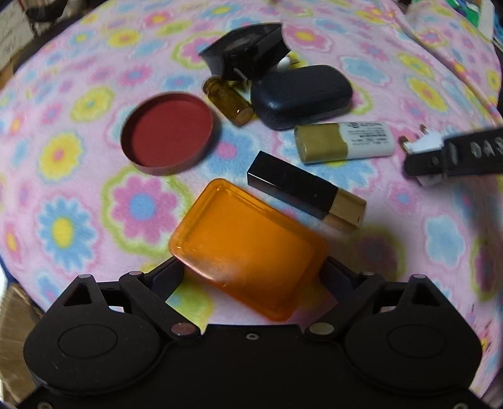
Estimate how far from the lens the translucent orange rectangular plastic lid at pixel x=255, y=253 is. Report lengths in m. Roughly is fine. 0.14
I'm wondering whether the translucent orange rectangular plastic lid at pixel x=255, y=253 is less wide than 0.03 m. No
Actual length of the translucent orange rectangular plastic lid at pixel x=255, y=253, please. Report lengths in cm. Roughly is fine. 9
